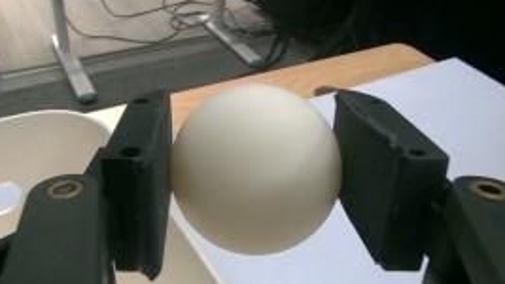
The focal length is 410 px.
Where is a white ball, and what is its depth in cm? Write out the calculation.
Pixel: (256, 154)
Edge pixels: (255, 86), (255, 252)
Size in pixels = 252 - 86 = 166 px
Physical size ≈ 4.5 cm
Distance = focal length × physical size / size in pixels = 410 × 4.5 / 166 = 11.1 cm
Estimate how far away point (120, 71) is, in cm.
181.4
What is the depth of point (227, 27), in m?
2.24
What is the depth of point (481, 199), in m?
0.07
